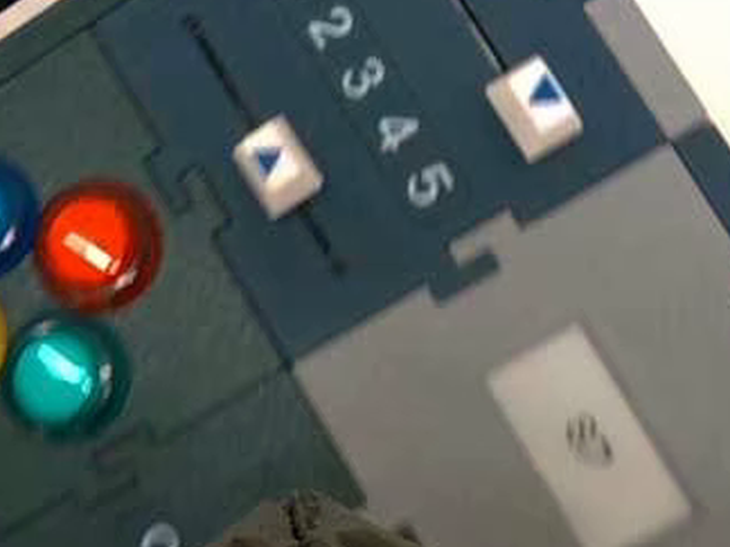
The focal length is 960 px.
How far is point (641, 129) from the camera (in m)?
0.216
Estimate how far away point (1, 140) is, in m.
0.245
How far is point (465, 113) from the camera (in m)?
0.223
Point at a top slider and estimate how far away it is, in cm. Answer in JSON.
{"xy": [535, 106], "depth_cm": 20.6}
